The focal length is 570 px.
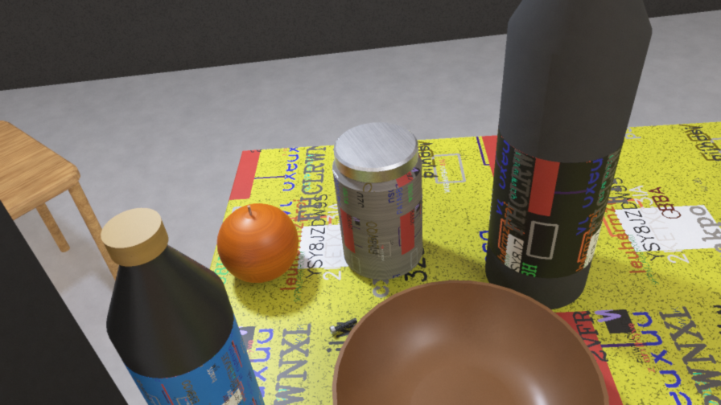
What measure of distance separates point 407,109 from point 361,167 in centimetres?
185.9

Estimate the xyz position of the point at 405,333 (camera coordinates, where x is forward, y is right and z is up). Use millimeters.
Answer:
(456, 35, -104)

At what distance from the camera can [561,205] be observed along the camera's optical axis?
41.1 cm

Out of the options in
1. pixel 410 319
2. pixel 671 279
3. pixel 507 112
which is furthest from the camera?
pixel 671 279

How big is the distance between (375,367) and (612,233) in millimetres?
274

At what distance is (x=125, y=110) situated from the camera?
7.969ft

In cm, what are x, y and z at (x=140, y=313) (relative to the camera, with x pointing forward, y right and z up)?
(30.0, -11.5, -5.8)

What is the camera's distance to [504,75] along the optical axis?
0.396m

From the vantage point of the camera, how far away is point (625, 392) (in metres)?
0.423

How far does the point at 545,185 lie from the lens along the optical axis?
1.325 ft

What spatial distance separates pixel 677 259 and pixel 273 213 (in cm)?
36.6

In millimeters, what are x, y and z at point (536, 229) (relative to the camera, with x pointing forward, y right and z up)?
(432, 132, -20)

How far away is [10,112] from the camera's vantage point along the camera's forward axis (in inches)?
98.18

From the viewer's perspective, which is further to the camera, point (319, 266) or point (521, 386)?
point (319, 266)

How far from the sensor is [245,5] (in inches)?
99.01

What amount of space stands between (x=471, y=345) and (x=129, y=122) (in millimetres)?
2201

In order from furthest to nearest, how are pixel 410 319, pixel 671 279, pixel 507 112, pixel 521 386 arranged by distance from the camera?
pixel 671 279 > pixel 410 319 > pixel 521 386 > pixel 507 112

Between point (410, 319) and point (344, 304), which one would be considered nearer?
point (410, 319)

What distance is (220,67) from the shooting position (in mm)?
2671

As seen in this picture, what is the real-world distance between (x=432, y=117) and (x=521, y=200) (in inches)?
71.56

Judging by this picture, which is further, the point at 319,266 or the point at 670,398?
the point at 319,266

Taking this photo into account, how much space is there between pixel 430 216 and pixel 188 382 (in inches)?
12.77

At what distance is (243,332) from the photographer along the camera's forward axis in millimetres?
492
